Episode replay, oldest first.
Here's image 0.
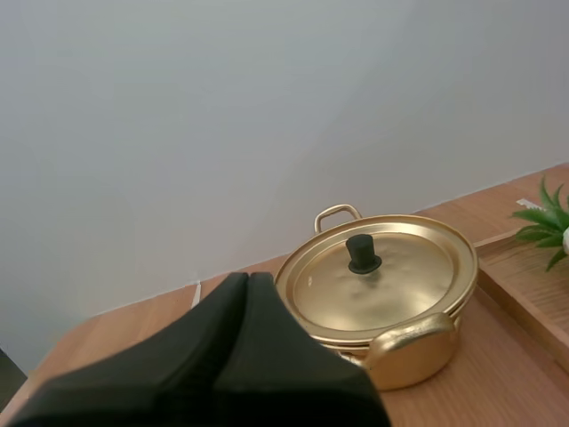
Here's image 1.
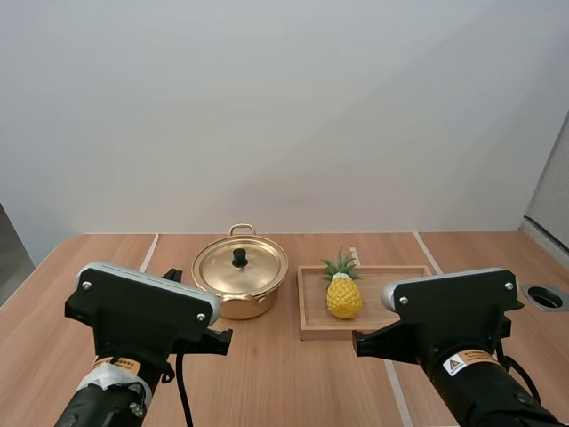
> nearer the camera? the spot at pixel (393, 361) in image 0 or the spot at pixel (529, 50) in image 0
the spot at pixel (393, 361) in image 0
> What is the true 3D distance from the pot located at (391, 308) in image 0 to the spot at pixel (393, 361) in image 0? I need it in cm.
3.6 centimeters
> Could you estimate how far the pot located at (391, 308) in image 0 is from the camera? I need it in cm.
24.7 centimeters
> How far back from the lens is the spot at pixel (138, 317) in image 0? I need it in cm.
48.2 centimeters
